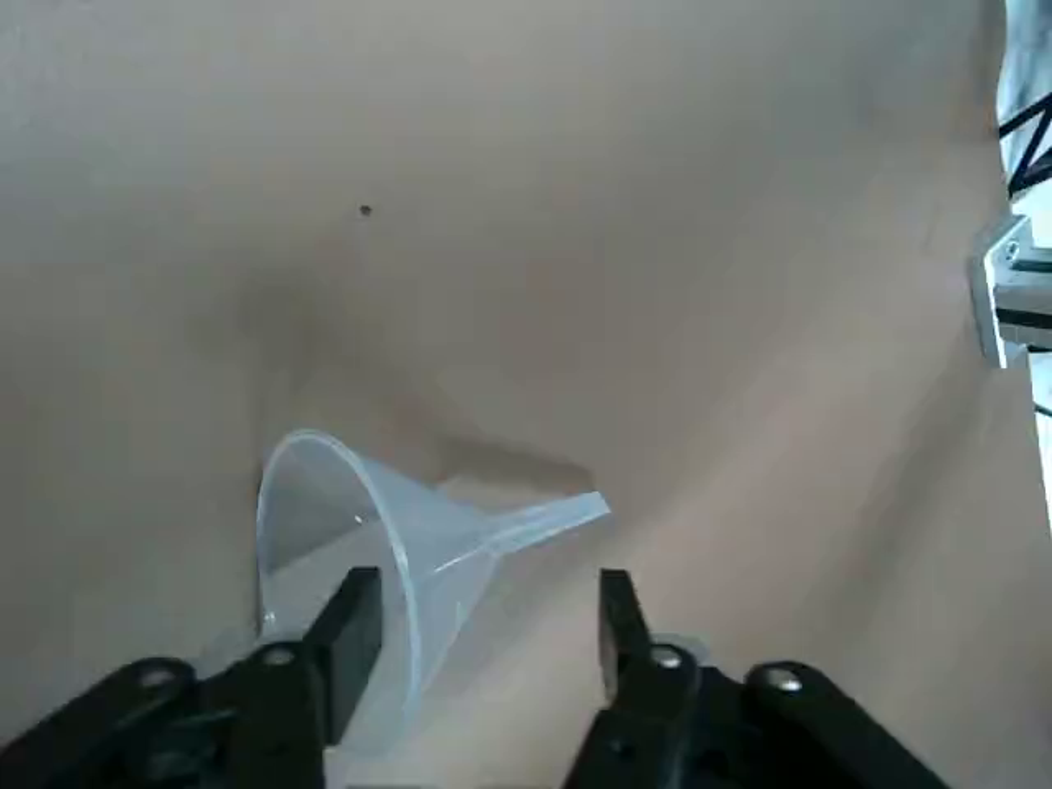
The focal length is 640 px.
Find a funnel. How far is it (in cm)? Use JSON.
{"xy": [334, 513], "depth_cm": 21.8}
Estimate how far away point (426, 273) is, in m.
0.214
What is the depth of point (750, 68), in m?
0.255
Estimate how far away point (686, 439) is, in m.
0.288
